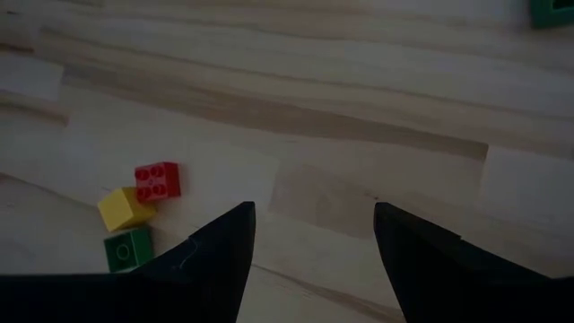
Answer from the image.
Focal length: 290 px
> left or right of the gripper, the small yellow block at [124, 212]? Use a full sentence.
To bring the tool in line with the small yellow block at [124, 212], nudge it left.
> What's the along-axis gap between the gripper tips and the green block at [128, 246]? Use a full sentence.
Along the gripper's pointing direction, the green block at [128, 246] lies ahead of the fingertips by 118 mm.
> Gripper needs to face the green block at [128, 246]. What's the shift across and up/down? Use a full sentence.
In the plane normal to the approach direction, the tool must move to align with the green block at [128, 246] by 154 mm left and 104 mm down.
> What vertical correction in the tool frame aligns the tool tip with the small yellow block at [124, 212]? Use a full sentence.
Looking through the wrist camera, the vertical separation between the gripper's forward line and the small yellow block at [124, 212] is 72 mm down.
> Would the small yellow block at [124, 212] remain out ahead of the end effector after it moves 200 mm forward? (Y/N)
N
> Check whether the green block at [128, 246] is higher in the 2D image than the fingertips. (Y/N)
N.
